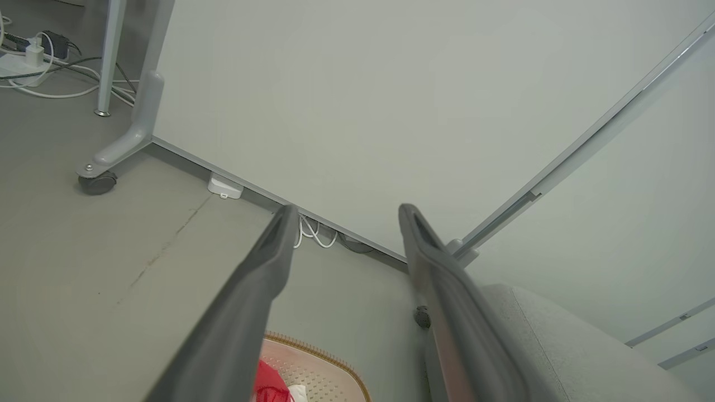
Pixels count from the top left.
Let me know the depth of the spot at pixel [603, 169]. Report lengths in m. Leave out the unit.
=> 0.738
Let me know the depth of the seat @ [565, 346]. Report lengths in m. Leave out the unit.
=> 0.500
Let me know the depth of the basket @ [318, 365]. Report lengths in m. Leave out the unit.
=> 0.452
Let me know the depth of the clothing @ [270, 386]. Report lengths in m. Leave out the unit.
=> 0.376
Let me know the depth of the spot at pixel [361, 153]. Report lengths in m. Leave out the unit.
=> 0.723
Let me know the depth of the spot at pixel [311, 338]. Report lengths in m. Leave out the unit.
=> 0.619
